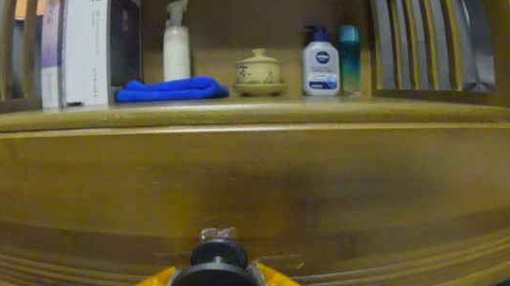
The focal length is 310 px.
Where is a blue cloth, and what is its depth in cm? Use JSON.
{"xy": [189, 89], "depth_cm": 39.4}
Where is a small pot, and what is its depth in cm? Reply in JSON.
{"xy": [257, 69], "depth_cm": 44.8}
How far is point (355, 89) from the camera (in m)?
0.495
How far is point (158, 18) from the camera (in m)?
0.516
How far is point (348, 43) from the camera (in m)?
0.469
